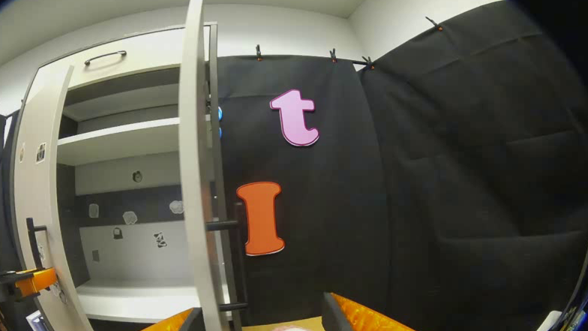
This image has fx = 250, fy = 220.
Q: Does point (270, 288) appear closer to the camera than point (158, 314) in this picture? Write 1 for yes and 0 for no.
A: 0
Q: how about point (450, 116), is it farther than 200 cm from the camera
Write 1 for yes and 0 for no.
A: 0
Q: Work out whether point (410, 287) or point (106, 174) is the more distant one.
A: Point (410, 287).
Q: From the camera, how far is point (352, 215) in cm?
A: Approximately 99.1 cm.
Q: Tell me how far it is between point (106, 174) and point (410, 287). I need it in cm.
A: Approximately 134.4 cm.
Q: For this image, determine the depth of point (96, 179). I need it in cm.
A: Approximately 60.5 cm.
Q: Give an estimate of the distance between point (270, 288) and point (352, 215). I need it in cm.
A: Approximately 49.1 cm.
